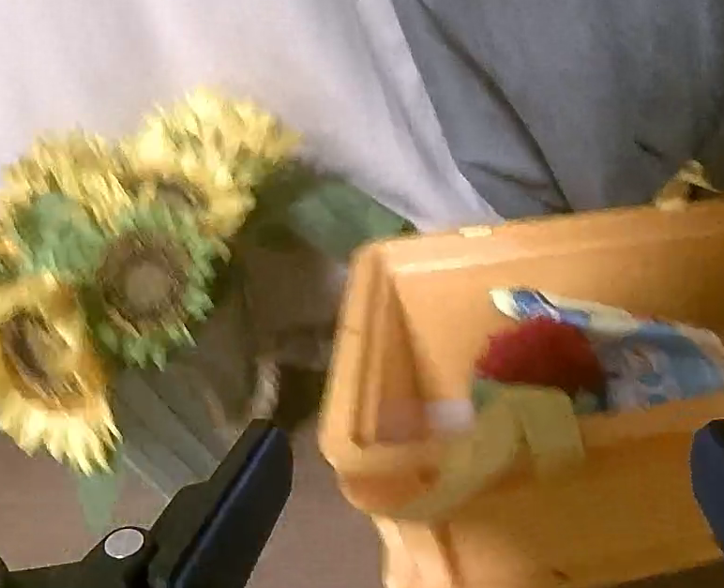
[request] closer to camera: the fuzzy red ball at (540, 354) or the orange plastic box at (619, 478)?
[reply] The orange plastic box.
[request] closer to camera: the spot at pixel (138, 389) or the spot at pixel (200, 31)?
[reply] The spot at pixel (138, 389).
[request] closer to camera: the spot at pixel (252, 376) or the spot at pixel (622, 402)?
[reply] The spot at pixel (622, 402).
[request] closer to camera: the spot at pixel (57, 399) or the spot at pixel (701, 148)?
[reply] The spot at pixel (57, 399).
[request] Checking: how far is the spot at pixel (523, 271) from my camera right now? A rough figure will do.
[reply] Roughly 36 centimetres.
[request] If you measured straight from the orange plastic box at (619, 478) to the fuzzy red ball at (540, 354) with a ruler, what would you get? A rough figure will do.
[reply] Roughly 9 centimetres.
